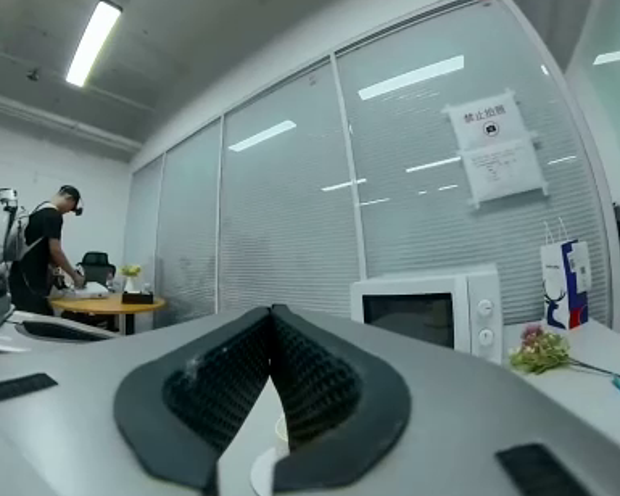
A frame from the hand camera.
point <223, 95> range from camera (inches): 70.6
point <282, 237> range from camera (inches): 56.1
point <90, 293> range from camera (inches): 62.1
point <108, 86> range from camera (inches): 88.4
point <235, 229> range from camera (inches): 64.0
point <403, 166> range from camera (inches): 42.6
